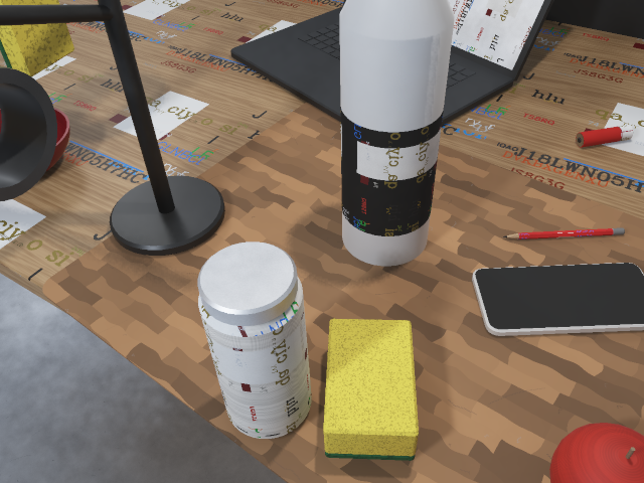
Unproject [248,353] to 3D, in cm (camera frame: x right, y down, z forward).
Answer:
(-4.7, 7.1, 37.4)

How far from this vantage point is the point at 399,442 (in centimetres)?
42.0

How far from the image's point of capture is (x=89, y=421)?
1.19 metres

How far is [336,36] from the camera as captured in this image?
93.2 cm

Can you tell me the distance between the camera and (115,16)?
19.13 inches

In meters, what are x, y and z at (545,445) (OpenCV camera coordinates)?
(0.168, 0.153, 0.444)

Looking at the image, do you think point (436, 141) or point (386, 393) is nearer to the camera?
point (386, 393)

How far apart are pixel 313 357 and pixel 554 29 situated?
0.74 metres

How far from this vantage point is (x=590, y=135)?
710mm

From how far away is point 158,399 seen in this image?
4.014ft

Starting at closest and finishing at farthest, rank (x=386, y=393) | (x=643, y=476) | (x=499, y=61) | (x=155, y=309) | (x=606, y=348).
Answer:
(x=643, y=476) → (x=386, y=393) → (x=606, y=348) → (x=155, y=309) → (x=499, y=61)

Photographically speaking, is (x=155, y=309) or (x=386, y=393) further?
(x=155, y=309)

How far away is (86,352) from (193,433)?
337mm

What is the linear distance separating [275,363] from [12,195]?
0.789 ft

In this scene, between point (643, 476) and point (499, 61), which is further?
point (499, 61)

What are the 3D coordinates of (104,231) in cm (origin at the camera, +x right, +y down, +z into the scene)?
(-23.5, -1.0, 63.9)

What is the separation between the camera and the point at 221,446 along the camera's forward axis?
3.755 feet

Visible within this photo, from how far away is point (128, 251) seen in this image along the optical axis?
2.007 ft

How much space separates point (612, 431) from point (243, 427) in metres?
0.26

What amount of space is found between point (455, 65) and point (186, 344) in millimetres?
567

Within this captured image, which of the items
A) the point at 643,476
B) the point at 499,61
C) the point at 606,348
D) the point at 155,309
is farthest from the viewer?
the point at 499,61

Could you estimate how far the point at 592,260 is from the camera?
0.58 meters

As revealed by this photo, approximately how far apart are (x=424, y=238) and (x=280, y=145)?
24.9 centimetres
